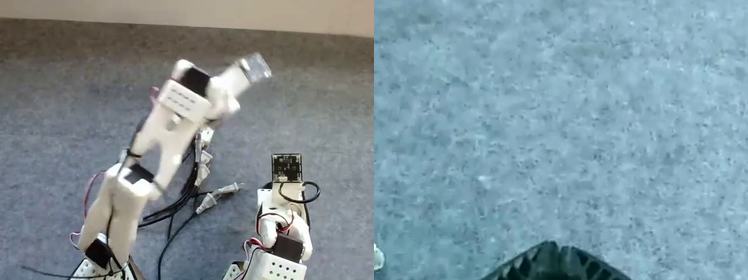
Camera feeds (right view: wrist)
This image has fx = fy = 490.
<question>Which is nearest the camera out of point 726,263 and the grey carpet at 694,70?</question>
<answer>point 726,263</answer>
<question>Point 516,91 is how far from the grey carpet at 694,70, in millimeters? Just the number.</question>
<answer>68</answer>
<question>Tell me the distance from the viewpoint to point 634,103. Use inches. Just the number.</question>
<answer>6.9</answer>
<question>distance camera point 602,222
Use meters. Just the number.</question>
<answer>0.157</answer>
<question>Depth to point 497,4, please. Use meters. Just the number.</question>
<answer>0.183</answer>
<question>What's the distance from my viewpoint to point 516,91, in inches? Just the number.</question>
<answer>6.7</answer>
